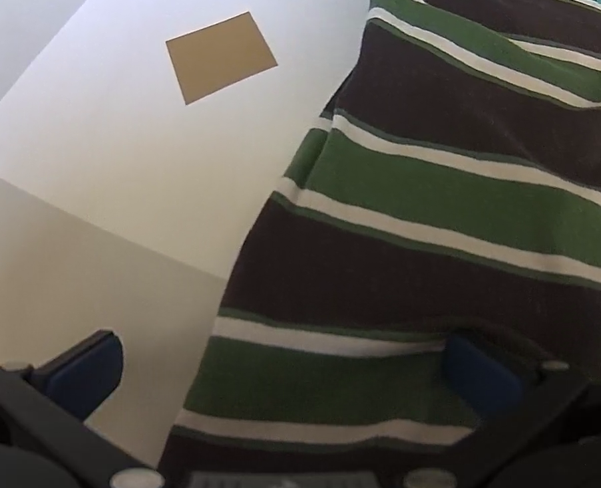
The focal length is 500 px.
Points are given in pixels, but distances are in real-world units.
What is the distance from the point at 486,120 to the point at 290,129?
0.079 m

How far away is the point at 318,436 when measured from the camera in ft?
0.470

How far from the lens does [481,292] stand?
15.6 cm

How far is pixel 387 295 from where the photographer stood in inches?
6.22

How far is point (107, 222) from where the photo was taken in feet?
0.589

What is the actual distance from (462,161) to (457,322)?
6.1cm

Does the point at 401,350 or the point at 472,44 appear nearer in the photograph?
the point at 401,350

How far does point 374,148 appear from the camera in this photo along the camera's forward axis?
0.583 ft

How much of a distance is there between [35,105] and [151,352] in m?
0.127

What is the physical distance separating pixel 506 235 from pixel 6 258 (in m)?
0.187

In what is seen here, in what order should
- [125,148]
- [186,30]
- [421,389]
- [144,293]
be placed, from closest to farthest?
[421,389] → [144,293] → [125,148] → [186,30]

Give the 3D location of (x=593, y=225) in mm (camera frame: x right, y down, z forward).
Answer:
(110, -6, 163)

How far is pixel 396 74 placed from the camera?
0.618ft

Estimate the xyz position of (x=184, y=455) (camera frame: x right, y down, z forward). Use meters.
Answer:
(-0.036, 0.067, 0.143)

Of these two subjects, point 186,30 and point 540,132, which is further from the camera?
point 186,30

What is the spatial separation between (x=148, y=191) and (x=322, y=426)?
0.354ft

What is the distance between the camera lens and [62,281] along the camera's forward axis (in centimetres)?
16.9

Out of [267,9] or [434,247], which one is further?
[267,9]

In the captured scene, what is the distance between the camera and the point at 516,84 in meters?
0.190

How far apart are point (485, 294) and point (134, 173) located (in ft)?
0.451

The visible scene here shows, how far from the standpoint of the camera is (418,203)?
6.68 inches

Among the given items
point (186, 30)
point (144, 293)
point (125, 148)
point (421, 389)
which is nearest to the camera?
point (421, 389)

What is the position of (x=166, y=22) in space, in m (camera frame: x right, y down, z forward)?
(-0.065, -0.108, 0.220)
